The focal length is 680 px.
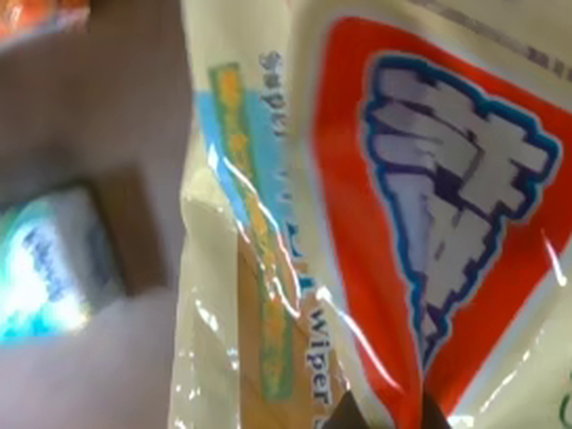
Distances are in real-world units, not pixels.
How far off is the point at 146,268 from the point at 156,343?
0.112ft

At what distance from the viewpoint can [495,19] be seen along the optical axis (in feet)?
0.710

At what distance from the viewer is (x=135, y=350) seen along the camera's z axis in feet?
1.028

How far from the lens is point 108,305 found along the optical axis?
296mm

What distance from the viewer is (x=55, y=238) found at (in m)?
0.281

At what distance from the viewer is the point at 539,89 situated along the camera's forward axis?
213mm

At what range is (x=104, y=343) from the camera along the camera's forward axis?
32.2cm

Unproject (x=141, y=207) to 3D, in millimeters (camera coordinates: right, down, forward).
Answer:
(-57, -3, 292)

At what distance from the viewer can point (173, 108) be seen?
10.72 inches

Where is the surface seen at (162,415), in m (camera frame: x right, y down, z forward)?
(-0.052, 0.087, 0.314)

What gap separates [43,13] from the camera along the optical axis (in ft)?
0.845

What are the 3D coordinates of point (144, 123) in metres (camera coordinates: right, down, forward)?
(-0.055, -0.037, 0.281)

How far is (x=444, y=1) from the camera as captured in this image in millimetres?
224

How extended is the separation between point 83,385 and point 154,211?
0.327 ft

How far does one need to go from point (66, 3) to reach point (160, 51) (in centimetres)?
3.7
